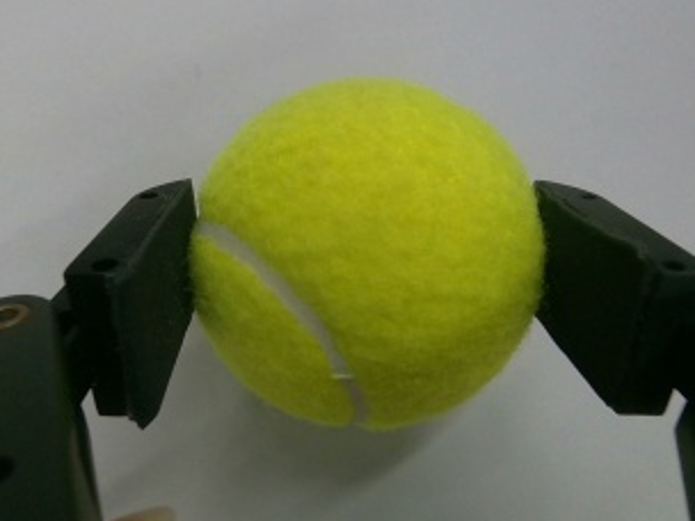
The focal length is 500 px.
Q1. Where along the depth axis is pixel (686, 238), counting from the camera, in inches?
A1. 6.2 in.

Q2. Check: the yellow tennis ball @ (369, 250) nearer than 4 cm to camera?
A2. Nope.

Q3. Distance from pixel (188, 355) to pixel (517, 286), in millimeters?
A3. 82 mm.

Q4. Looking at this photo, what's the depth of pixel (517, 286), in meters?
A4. 0.070 m.

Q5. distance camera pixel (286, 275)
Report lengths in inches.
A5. 2.6 in.

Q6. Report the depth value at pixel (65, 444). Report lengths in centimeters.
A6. 4.9 cm.

